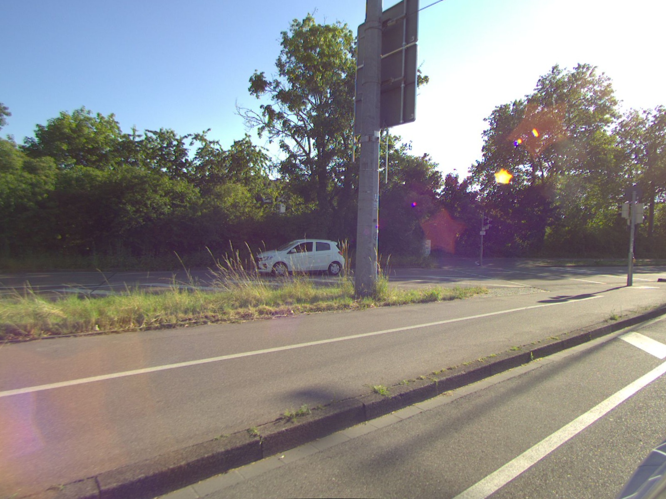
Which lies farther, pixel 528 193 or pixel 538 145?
pixel 528 193

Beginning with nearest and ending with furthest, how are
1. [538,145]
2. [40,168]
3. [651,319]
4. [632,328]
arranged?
1. [632,328]
2. [651,319]
3. [40,168]
4. [538,145]

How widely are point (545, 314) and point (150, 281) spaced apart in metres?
11.8

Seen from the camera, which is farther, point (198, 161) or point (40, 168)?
point (198, 161)

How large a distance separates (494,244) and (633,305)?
26.2 metres

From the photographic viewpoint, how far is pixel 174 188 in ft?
67.7

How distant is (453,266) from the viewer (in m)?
23.9

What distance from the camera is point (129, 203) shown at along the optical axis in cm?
1804

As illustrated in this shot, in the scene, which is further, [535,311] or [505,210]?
[505,210]

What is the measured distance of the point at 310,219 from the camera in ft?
73.4

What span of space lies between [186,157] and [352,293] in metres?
21.4

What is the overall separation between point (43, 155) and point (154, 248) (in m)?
9.43

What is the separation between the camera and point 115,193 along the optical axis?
745 inches

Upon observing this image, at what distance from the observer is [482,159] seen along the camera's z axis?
39.0 metres

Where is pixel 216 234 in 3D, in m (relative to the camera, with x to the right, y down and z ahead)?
(-5.74, -0.72, 20.42)

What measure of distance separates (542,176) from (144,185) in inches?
1295

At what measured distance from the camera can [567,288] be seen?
13.8 m

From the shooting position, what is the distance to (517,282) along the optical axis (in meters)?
15.3

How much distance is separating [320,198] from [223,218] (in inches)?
208

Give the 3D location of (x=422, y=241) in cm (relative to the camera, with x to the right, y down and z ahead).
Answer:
(666, -55, 3058)

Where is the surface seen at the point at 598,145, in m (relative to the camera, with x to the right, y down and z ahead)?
(19.37, -7.31, 30.00)

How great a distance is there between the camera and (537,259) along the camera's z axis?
101ft

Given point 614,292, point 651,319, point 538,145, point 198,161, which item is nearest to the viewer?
point 651,319
